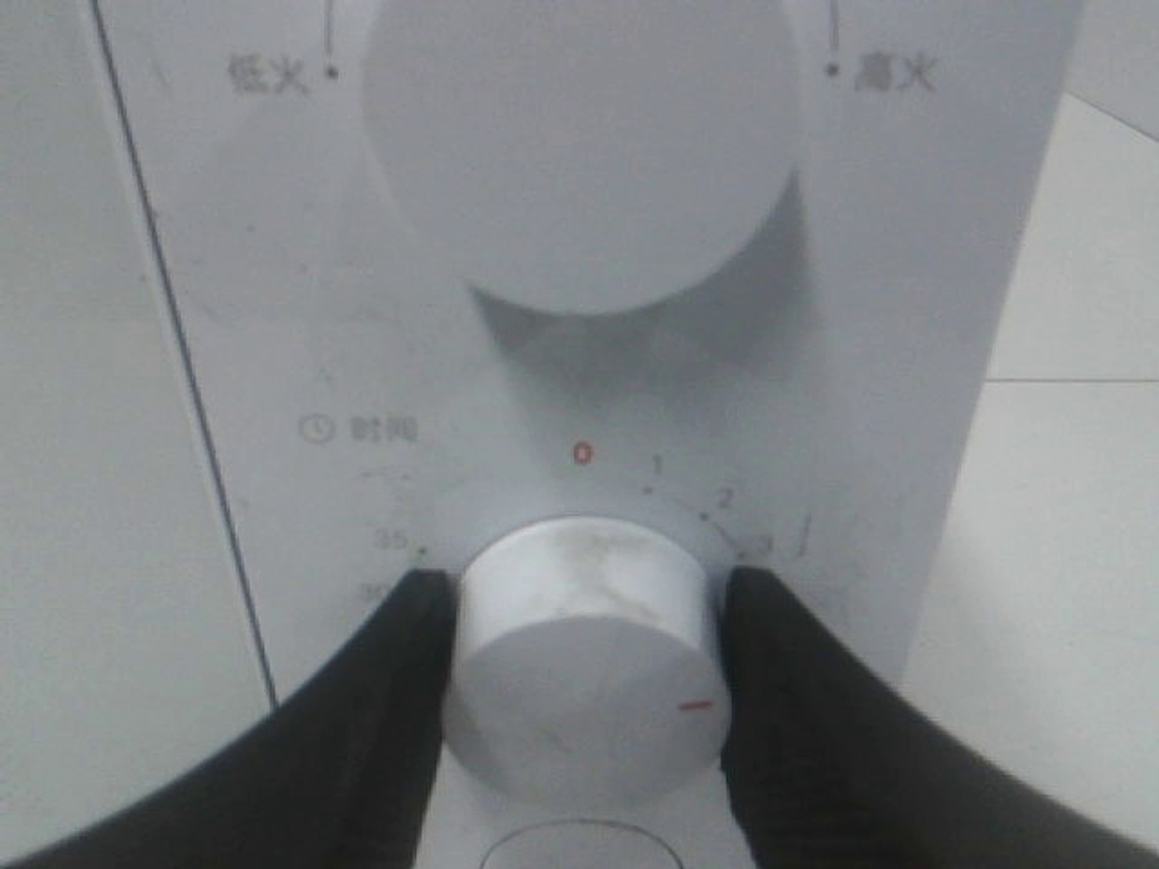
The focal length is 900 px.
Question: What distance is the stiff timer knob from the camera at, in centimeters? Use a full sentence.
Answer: Seen from the camera, the stiff timer knob lies at a depth of 10.6 cm.

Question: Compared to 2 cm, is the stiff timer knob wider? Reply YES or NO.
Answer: YES

